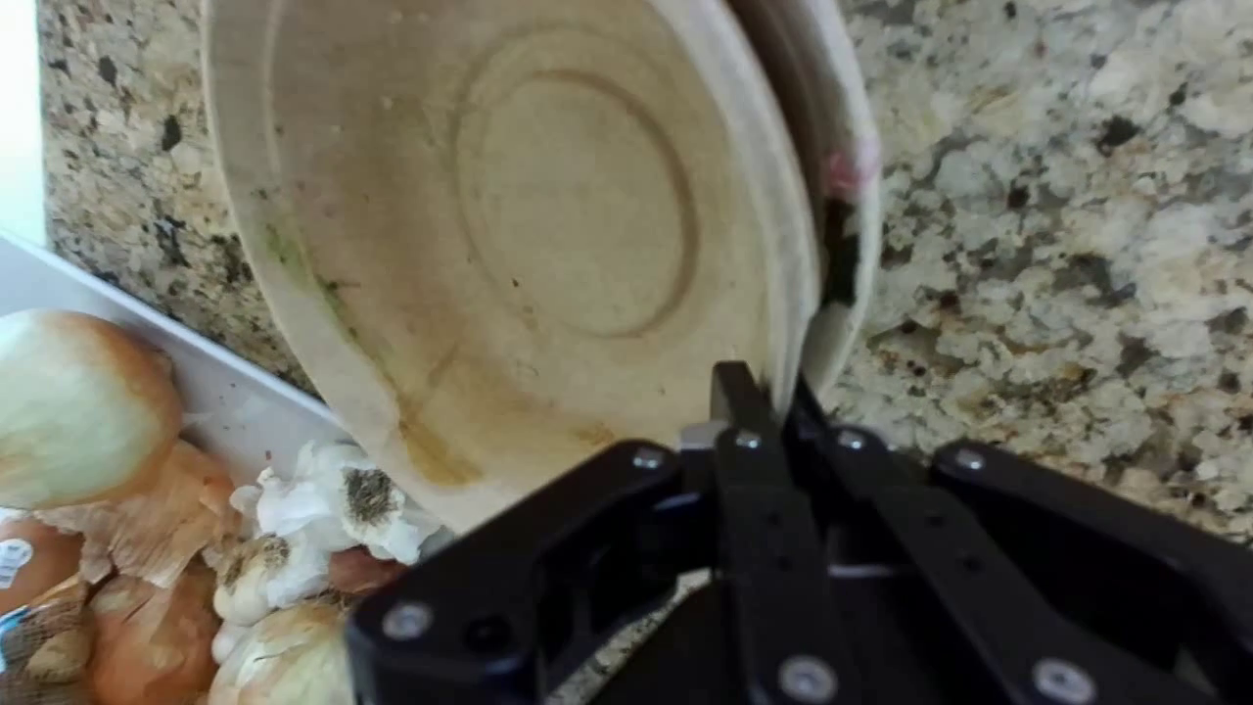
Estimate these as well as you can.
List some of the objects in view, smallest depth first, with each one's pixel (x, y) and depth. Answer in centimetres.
- onion: [89, 412], 30.5 cm
- garlic bulb: [334, 495], 30.8 cm
- onion: [354, 571], 34.1 cm
- garlic bulb: [266, 573], 34.9 cm
- white tray: [237, 412], 35.0 cm
- onion: [152, 535], 37.5 cm
- onion: [152, 646], 37.8 cm
- garlic bulb: [229, 634], 38.2 cm
- onion: [35, 556], 38.5 cm

